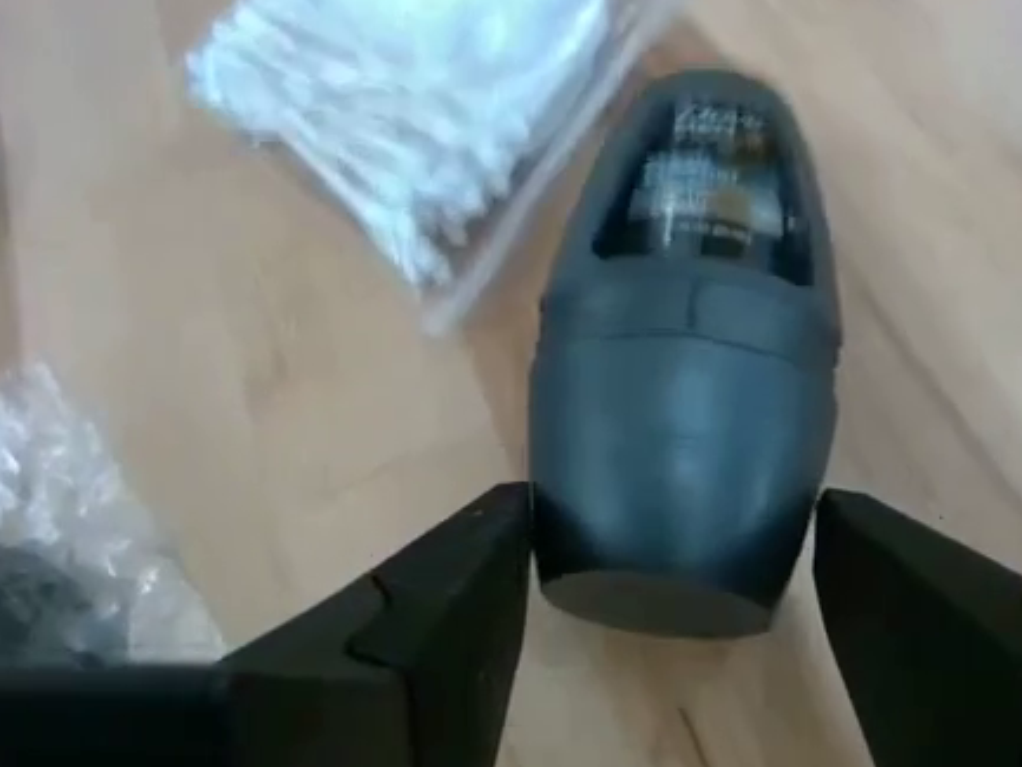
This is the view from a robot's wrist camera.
[request] How far should the jaws open to grab the black oval case?
[reply] Approx. 1.6 inches.
[request] How big is the black oval case along its longest side?
[reply] Approx. 3.6 inches.
[request] how far away is the black oval case from the camera in this shot
[reply] Approx. 3.9 inches.
